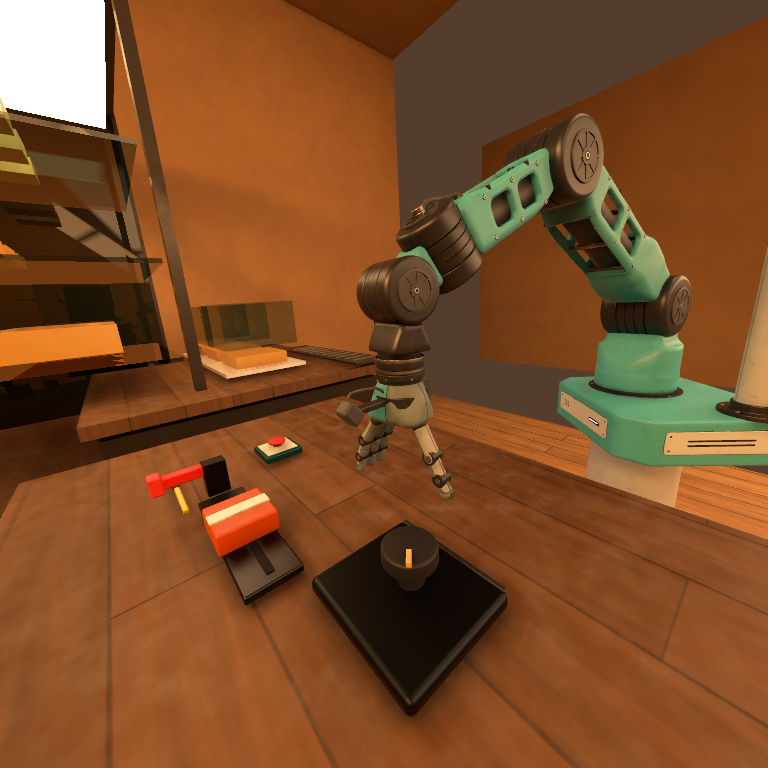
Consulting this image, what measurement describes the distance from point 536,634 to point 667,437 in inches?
15.16

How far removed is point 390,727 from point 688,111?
525.0 cm

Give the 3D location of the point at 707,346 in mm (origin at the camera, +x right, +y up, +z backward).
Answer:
(3508, 407, -3503)

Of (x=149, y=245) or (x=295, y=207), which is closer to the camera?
(x=149, y=245)

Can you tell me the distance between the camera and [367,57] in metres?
2.881

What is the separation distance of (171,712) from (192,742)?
0.039 meters

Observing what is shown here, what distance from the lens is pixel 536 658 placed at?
0.325 metres

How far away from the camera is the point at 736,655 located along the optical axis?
12.47 inches

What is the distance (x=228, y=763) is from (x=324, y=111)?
3.588 meters

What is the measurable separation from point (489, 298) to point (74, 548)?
560.0 centimetres

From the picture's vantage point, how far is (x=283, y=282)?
271.6 cm

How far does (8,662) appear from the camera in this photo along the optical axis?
352 mm

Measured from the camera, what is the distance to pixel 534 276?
4.739 meters

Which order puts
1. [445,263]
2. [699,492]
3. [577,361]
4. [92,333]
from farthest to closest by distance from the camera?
[577,361]
[699,492]
[92,333]
[445,263]

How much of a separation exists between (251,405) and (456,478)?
81.4 centimetres

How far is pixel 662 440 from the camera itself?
0.522 meters

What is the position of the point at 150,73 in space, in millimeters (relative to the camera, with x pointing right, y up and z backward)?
(-1438, 1912, -1989)

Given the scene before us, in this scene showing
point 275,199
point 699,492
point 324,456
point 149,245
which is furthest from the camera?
point 275,199

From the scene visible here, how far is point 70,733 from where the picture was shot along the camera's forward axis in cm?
28.8

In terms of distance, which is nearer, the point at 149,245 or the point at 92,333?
the point at 92,333

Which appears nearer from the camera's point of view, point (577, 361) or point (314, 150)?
point (314, 150)

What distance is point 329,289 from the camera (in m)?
3.000

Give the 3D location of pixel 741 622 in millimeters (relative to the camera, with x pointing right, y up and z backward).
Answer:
(384, -256, -347)
